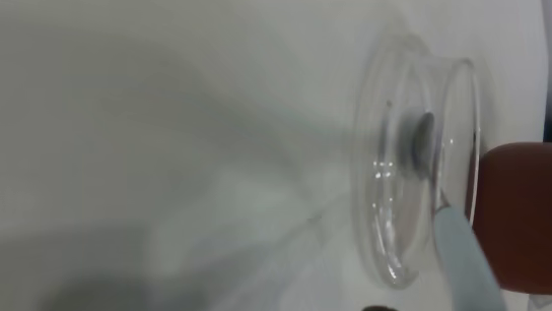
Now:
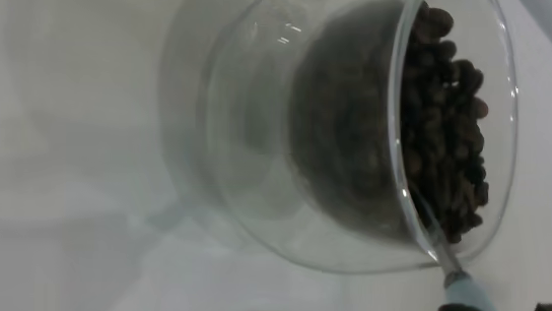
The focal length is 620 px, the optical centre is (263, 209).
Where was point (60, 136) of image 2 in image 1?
out of view
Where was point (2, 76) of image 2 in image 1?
out of view
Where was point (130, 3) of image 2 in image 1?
out of view
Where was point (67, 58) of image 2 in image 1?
out of view
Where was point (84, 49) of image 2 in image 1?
out of view
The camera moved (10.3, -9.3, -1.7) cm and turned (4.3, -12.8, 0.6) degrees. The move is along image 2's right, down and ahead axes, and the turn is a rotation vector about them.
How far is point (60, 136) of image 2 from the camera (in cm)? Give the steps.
In image 1: out of view, so can't triangulate
Depth ≈ 16.9 cm
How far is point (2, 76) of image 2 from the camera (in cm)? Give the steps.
In image 1: out of view, so can't triangulate
Depth ≈ 15.6 cm
